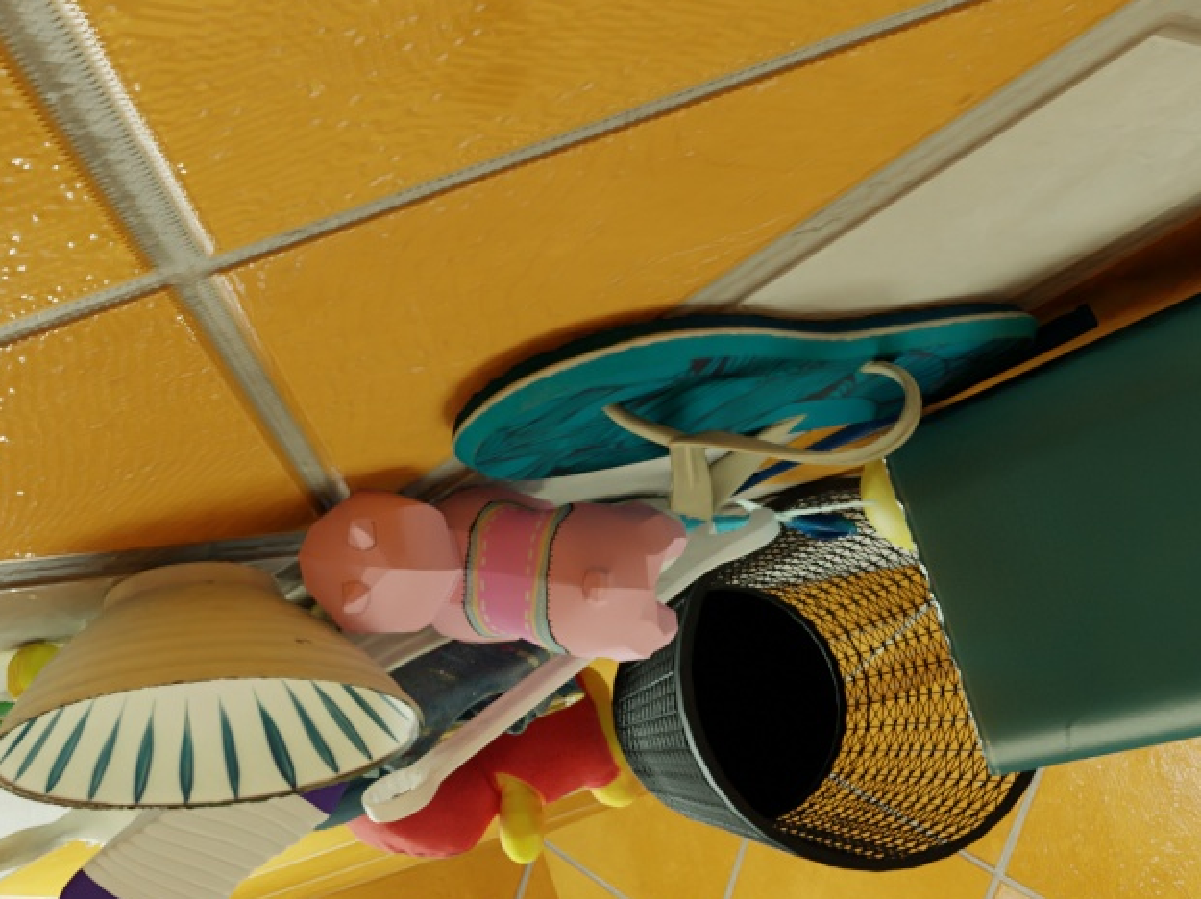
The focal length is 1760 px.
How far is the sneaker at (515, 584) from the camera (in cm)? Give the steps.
Edge pixels: (303, 575), (674, 615)
Actual size across the view ~ 17.9 cm
Apparent size = sqrt((674 - 303)**2 + (615 - 575)**2) = 373 px
Depth = focal length * actual size / apparent size = 1760 * 17.9 / 373 = 84.5 cm
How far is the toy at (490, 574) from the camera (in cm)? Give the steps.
Edge pixels: (299, 547), (658, 584)
Actual size across the view ~ 14.7 cm
Apparent size = sqrt((658 - 299)**2 + (584 - 547)**2) = 361 px
Depth = focal length * actual size / apparent size = 1760 * 14.7 / 361 = 71.7 cm
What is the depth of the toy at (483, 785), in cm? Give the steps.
Edge pixels: (364, 843), (607, 681)
Actual size across the view ~ 20.9 cm
Apparent size = sqrt((607 - 364)**2 + (843 - 681)**2) = 292 px
Depth = focal length * actual size / apparent size = 1760 * 20.9 / 292 = 126.0 cm
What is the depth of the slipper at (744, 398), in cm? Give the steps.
Edge pixels: (452, 427), (1033, 350)
Actual size across the view ~ 23.0 cm
Apparent size = sqrt((1033 - 452)**2 + (427 - 350)**2) = 586 px
Depth = focal length * actual size / apparent size = 1760 * 23.0 / 586 = 69.1 cm
